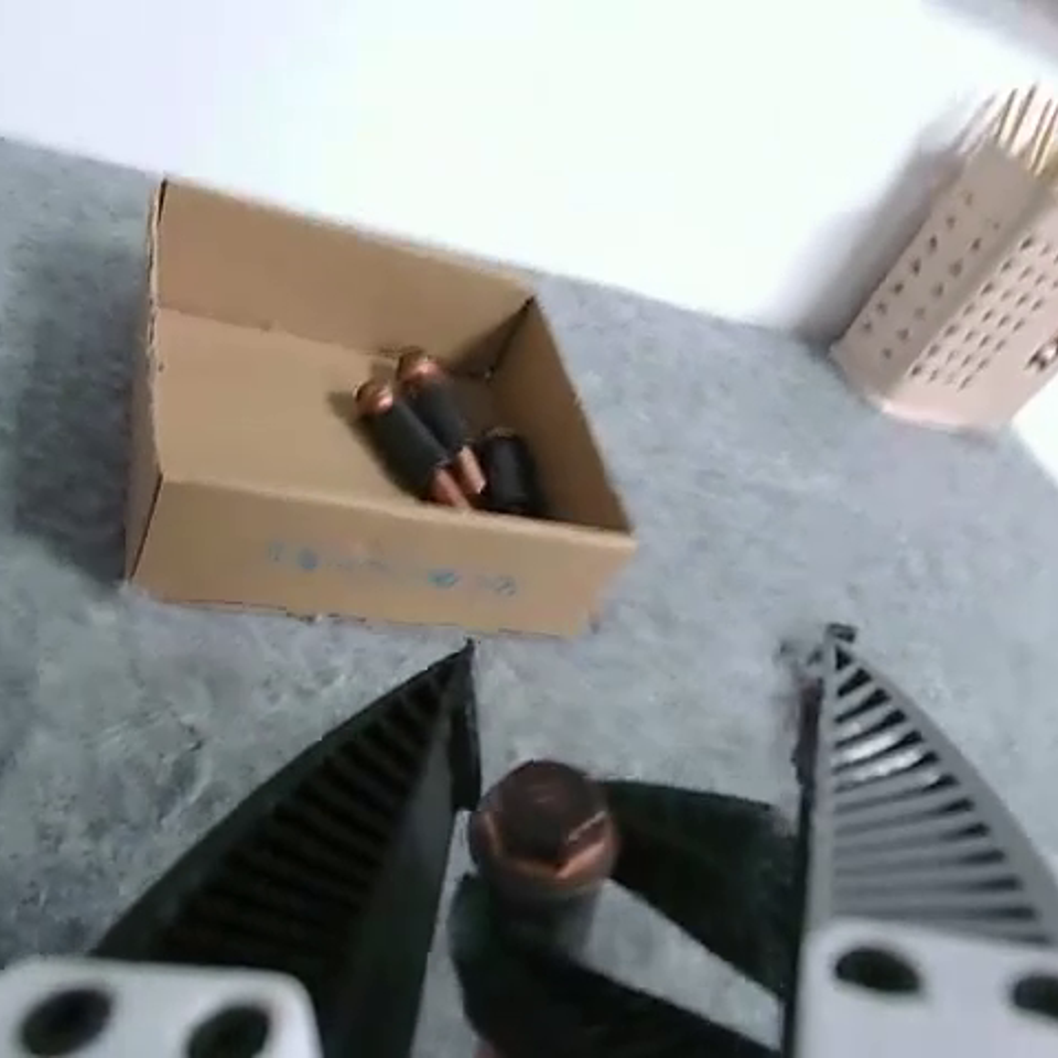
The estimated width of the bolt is 2 cm.
